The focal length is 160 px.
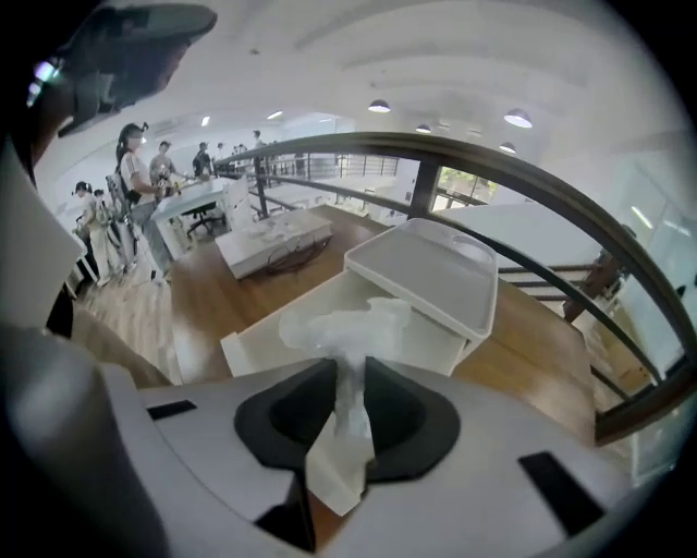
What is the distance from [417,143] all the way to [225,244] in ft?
1.945

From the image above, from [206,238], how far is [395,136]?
112.72 inches

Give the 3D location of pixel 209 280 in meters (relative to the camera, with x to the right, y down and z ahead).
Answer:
(-0.323, 0.008, 0.313)

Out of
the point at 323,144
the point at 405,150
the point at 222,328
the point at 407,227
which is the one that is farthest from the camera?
the point at 323,144

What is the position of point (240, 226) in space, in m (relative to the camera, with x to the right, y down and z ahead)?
(-0.589, -0.274, 0.771)

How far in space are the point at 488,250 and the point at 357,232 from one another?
34.9 cm

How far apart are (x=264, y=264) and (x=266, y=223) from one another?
17.1 centimetres

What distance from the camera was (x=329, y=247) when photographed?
1.379ft

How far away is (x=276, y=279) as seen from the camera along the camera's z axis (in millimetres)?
326

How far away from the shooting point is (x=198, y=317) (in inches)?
9.44

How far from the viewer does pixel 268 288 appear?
0.307 m

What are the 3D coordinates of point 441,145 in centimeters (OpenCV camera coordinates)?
(25.0, -35.8, 34.3)

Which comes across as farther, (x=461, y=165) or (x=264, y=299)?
(x=461, y=165)

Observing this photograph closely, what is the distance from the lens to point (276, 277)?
33.0 centimetres

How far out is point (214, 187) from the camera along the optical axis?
3.665ft

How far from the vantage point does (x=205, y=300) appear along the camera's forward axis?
0.893 feet

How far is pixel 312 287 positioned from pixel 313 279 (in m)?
0.021

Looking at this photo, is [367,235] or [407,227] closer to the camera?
[407,227]

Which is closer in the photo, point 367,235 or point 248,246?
point 248,246

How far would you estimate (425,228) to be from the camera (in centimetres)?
33.3

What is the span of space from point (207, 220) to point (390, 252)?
336.6 centimetres

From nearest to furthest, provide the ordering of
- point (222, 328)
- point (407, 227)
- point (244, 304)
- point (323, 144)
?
point (222, 328) < point (244, 304) < point (407, 227) < point (323, 144)

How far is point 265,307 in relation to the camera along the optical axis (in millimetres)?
273
